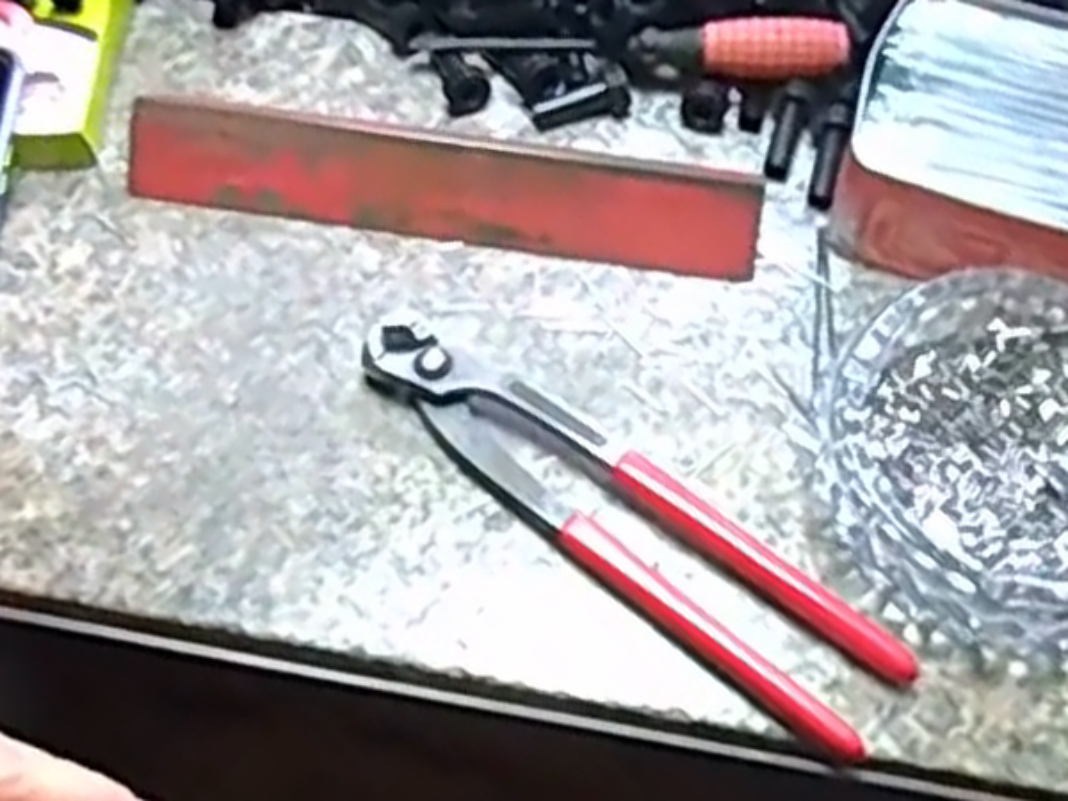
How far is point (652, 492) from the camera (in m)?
0.41
